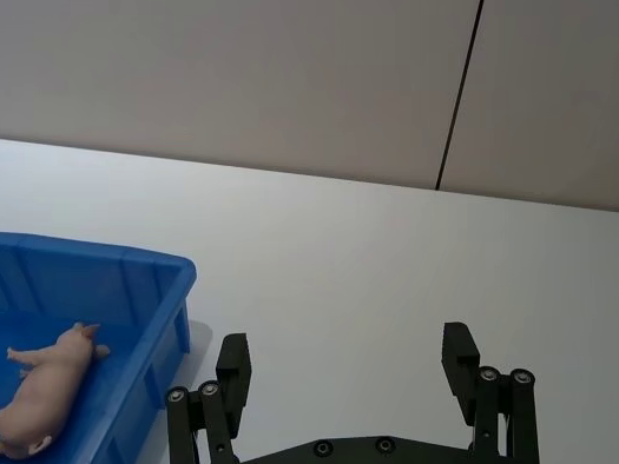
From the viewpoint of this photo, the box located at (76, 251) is 32.4 cm away.
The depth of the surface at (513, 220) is 50.2 cm.
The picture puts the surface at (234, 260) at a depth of 43.1 cm.
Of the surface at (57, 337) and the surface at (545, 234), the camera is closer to the surface at (57, 337).
